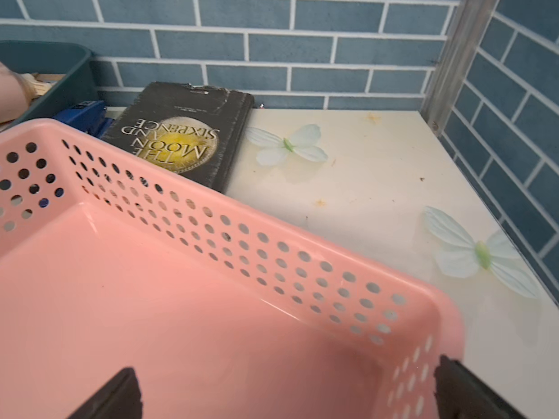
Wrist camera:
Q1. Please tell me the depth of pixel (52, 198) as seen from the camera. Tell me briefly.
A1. Pixel (52, 198) sits about 27.1 centimetres away.

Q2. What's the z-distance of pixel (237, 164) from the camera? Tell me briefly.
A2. 35.9 centimetres from the camera.

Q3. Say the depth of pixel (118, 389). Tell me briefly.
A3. The depth is 8.5 centimetres.

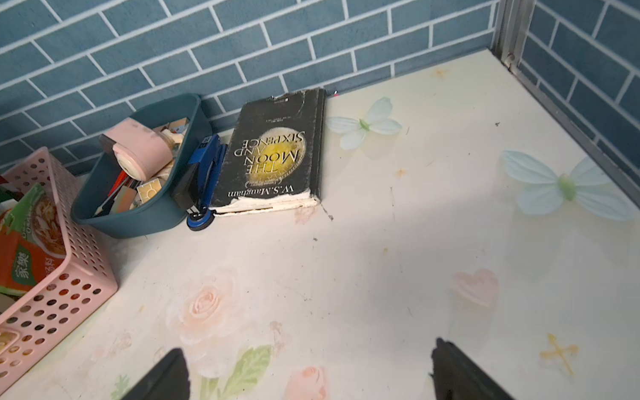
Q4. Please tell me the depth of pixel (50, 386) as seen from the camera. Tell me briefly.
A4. Pixel (50, 386) sits about 31.1 centimetres away.

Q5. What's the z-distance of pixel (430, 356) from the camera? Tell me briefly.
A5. 24.7 centimetres from the camera.

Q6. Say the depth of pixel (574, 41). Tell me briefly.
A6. The depth is 37.8 centimetres.

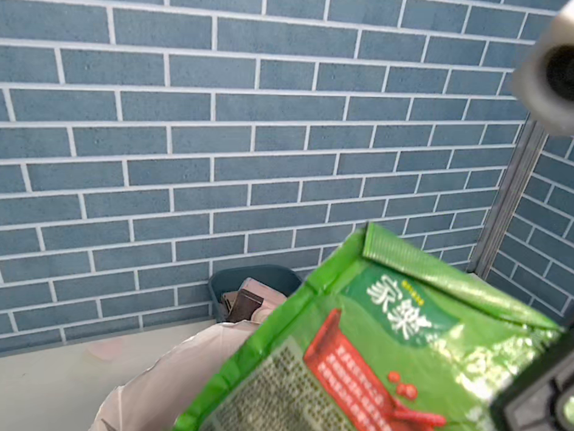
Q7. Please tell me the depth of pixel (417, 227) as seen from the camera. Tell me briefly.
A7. Pixel (417, 227) sits about 88.6 centimetres away.

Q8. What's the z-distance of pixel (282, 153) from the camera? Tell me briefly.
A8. 67.2 centimetres from the camera.

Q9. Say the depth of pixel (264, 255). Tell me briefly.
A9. The depth is 73.4 centimetres.

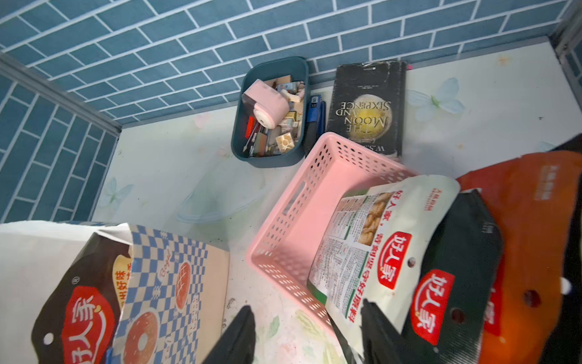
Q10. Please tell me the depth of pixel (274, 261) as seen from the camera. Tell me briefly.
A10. Pixel (274, 261) sits about 43.0 centimetres away.

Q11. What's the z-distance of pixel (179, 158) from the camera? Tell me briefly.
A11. 62.8 centimetres from the camera.

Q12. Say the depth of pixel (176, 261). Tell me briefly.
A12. The depth is 31.1 centimetres.

